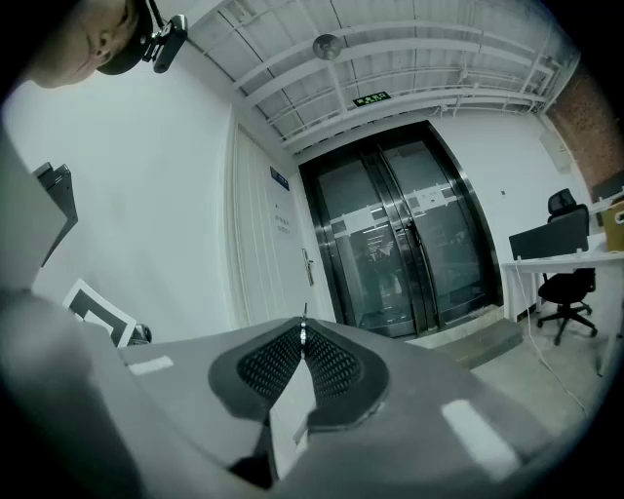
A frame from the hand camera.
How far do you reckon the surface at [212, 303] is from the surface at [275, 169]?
1.19 m

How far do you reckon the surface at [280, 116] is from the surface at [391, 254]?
1.91 m

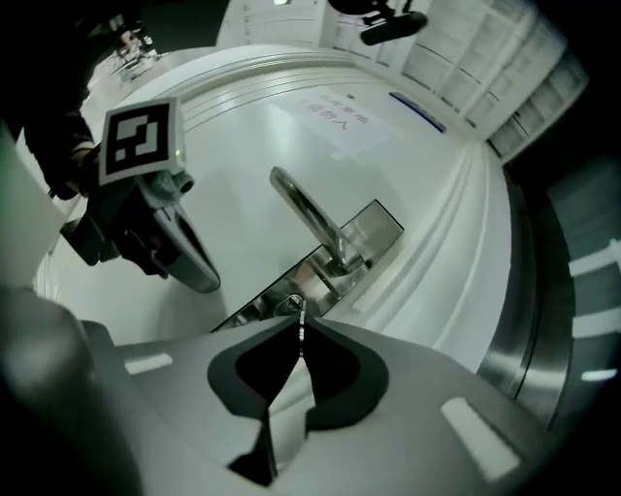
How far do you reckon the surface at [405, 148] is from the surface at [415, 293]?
0.34 m

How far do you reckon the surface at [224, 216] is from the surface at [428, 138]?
0.60 m

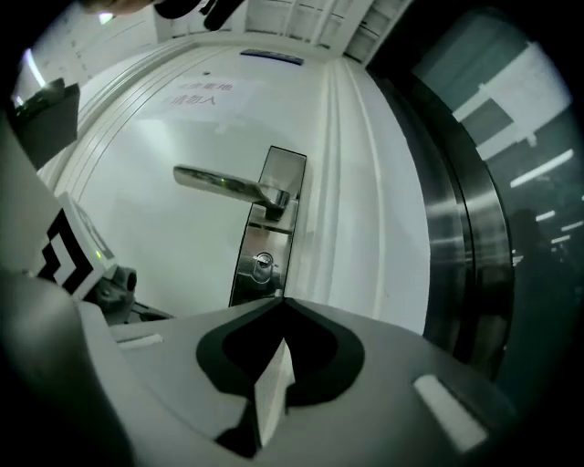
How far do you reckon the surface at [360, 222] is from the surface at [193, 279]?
0.24 m

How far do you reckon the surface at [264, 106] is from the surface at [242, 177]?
0.21 m

